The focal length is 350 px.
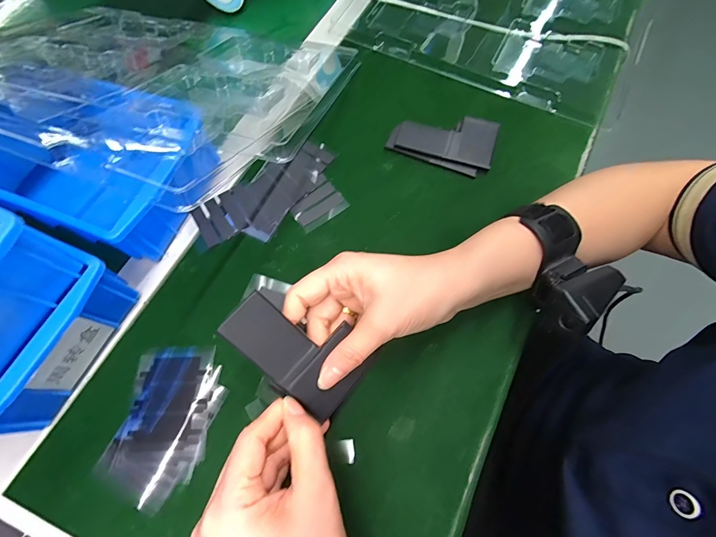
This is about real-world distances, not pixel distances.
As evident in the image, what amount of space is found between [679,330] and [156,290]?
491 mm

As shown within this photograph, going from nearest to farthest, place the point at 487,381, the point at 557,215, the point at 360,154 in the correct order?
1. the point at 557,215
2. the point at 487,381
3. the point at 360,154

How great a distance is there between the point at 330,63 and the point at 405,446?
21.07 inches

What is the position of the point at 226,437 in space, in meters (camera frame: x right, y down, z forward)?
(-0.102, 0.132, 0.273)

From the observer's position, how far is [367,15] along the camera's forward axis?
1.396 feet

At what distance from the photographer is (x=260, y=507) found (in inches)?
6.82

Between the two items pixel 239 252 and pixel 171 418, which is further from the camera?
pixel 239 252

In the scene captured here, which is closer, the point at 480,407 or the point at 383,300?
the point at 383,300

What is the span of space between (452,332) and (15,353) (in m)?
0.305

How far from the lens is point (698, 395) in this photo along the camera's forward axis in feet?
0.626

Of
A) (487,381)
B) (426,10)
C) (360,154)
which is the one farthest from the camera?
(426,10)

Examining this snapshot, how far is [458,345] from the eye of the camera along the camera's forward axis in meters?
0.283

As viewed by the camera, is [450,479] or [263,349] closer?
[263,349]

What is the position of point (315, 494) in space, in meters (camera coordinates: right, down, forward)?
(-0.022, 0.119, 0.184)

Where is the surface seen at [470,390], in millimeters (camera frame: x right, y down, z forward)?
(87, 94, 271)

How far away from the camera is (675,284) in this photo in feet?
1.028

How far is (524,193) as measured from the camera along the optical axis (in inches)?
13.16

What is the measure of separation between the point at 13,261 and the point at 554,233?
0.335 meters

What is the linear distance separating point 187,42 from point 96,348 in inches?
13.50

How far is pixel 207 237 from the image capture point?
327 millimetres

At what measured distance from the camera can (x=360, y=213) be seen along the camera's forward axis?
13.19 inches

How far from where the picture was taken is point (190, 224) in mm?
331

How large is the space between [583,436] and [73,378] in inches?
14.54
